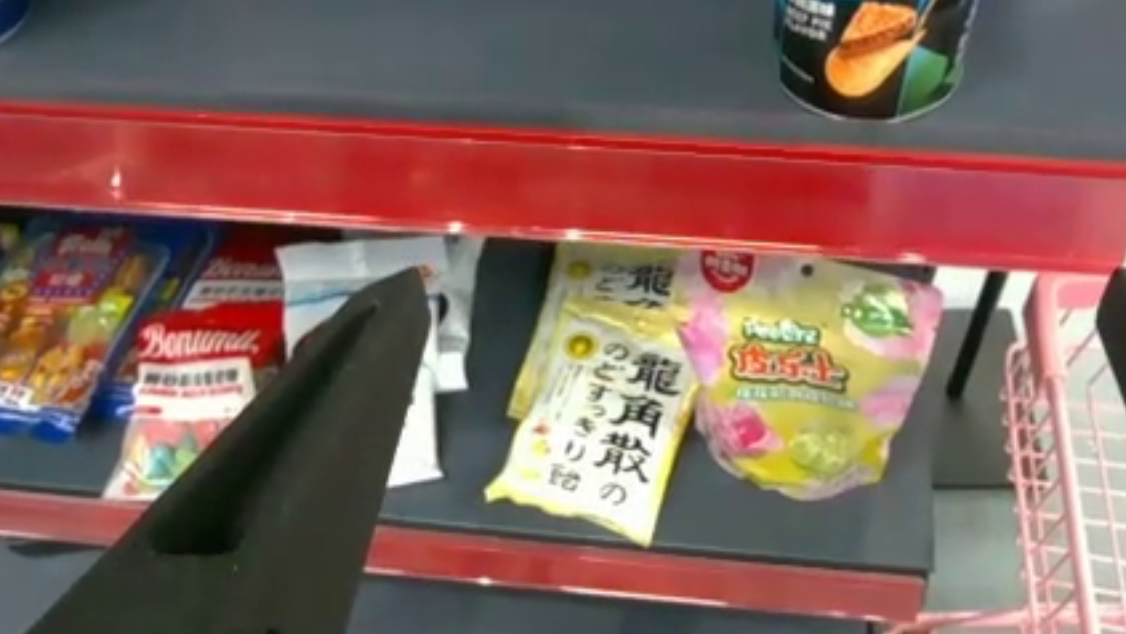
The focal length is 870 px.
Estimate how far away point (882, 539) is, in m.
0.64
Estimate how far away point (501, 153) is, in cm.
29.6
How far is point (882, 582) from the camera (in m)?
0.62
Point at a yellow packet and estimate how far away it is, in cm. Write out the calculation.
Pixel: (602, 424)
Edges: (568, 515), (630, 311)
Span in the image = sqrt((630 - 568)**2 + (515 - 311)**2) = 213 px
Physical span ~ 17.5 cm
Depth = focal length * physical span / span in the image = 870 * 17.5 / 213 = 71.5 cm
